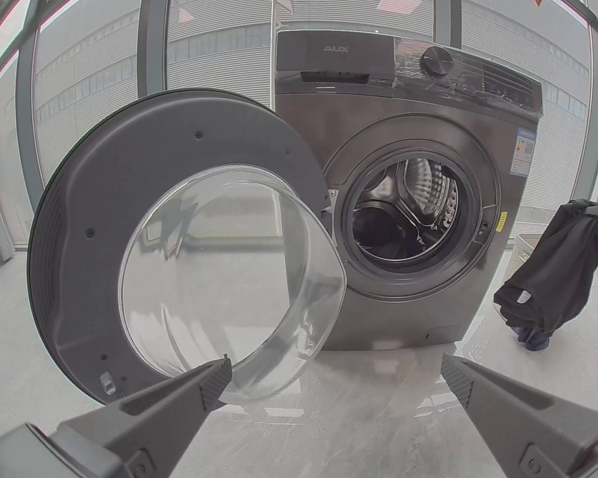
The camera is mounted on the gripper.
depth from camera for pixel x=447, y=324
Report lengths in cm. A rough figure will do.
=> 59 cm
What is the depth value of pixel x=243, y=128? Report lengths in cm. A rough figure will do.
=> 24 cm
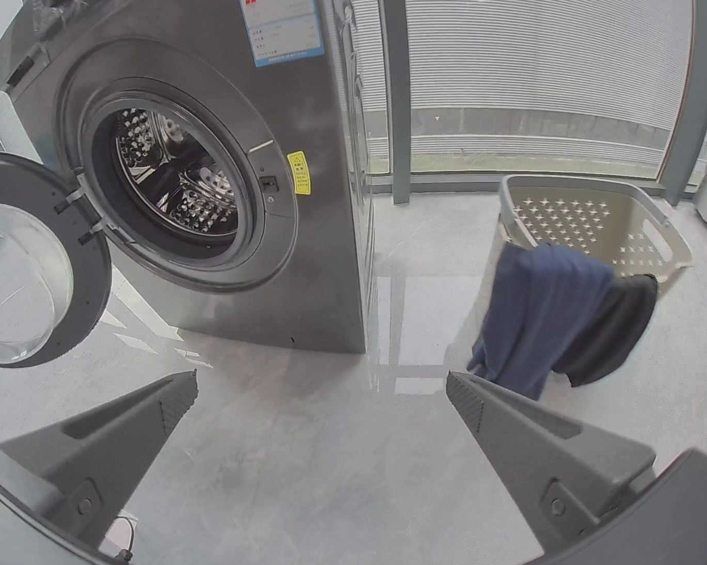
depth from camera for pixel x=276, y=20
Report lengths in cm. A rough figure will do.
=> 16 cm
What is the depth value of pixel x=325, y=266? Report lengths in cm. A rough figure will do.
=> 40 cm
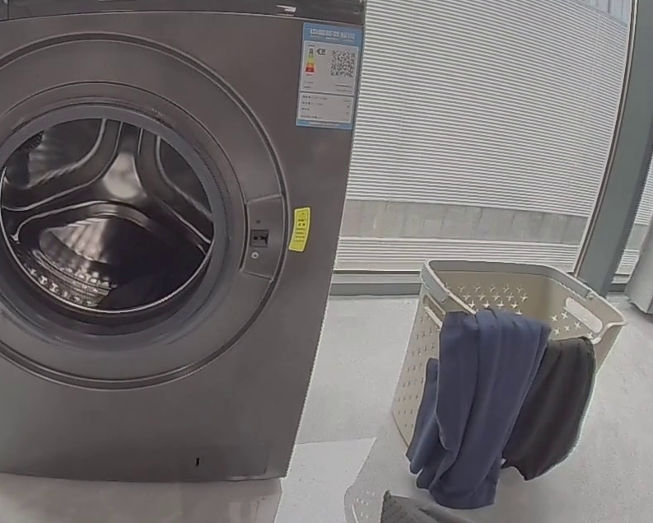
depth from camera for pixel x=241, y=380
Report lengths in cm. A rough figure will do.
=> 59 cm
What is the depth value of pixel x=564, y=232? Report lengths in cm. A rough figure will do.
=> 188 cm
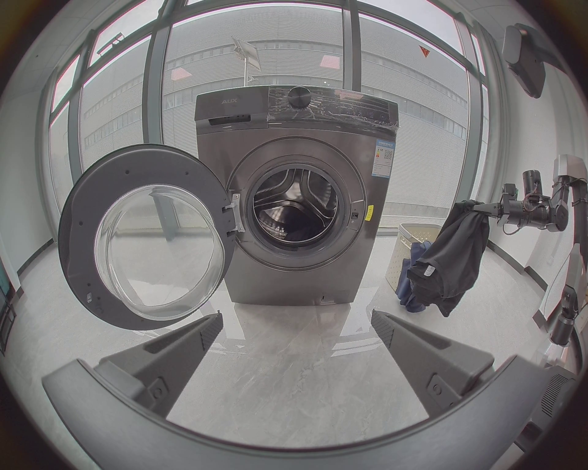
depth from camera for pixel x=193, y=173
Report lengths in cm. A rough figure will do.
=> 32 cm
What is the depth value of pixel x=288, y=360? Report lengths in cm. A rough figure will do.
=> 50 cm
